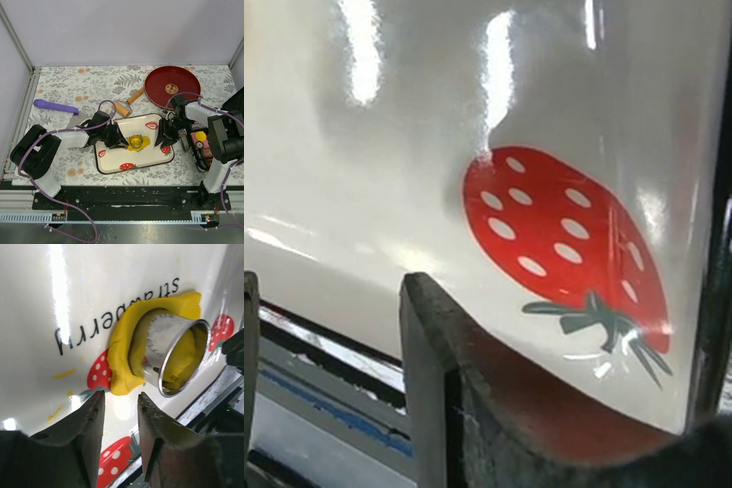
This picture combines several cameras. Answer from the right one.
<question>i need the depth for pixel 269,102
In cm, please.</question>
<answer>16.4 cm</answer>
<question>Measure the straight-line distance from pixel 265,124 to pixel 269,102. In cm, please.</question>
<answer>1.1 cm</answer>
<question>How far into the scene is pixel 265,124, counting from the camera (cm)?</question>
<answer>17.3 cm</answer>
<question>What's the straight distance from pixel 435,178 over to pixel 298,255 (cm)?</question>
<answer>8.9 cm</answer>
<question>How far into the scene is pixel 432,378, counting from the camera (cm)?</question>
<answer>10.0 cm</answer>
